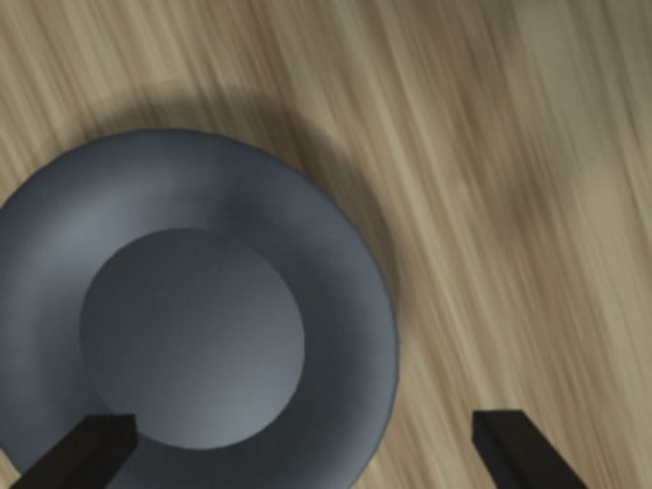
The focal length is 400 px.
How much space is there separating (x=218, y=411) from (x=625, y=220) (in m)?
0.188

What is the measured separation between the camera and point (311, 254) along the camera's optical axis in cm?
15.9

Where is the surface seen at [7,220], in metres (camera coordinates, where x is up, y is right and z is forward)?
(0.009, -0.124, 0.157)

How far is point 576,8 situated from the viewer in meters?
0.152

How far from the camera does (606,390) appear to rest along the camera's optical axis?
6.75 inches

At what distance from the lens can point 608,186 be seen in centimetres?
16.0

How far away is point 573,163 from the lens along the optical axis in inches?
6.29

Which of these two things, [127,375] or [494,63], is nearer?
[494,63]

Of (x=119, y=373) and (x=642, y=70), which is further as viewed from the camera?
(x=119, y=373)

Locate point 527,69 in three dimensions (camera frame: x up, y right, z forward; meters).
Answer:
(0.068, 0.078, 0.156)

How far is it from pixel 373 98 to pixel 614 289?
4.95 inches

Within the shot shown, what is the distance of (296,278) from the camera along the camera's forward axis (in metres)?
0.166

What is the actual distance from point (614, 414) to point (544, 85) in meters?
0.141

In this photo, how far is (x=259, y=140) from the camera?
16.6 centimetres

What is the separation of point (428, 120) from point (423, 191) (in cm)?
2.8

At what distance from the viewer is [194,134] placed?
0.147 m
